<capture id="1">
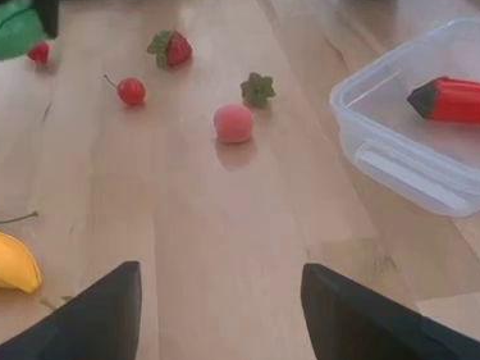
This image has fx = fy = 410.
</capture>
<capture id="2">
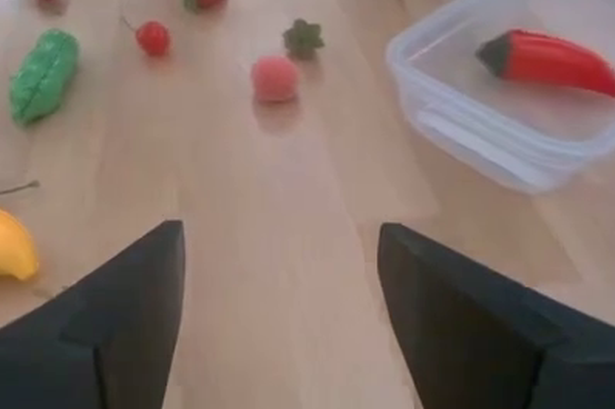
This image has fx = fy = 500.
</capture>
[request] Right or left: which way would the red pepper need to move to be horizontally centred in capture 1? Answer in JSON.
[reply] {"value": "left"}
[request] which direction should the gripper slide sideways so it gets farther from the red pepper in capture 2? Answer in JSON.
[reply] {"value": "left"}
